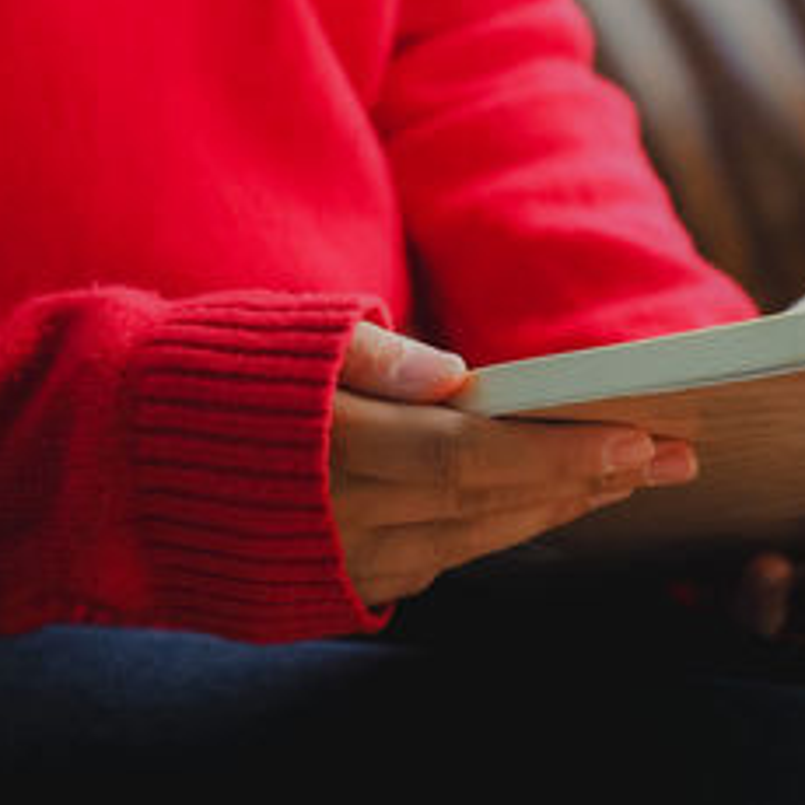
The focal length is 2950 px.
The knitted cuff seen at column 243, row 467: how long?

100 mm

